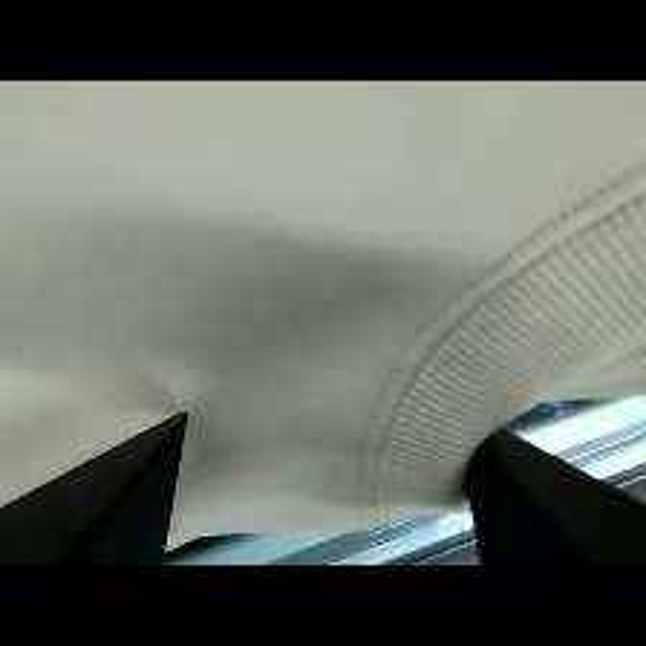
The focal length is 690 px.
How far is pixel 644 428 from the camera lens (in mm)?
222

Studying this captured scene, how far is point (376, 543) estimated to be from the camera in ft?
0.748

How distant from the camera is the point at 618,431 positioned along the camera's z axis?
22.1 centimetres
